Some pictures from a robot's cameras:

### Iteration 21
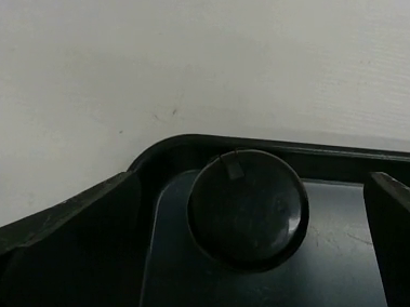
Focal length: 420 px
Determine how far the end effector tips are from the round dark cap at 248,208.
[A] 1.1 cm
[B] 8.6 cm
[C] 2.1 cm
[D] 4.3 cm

[A]


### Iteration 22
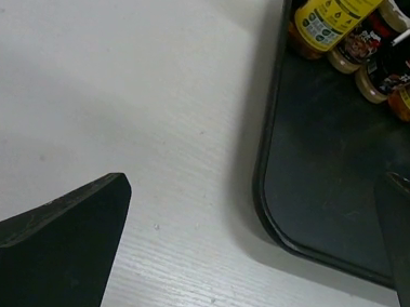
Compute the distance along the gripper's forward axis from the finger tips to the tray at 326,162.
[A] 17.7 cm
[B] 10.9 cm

[B]

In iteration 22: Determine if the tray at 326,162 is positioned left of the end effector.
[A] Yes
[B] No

[B]

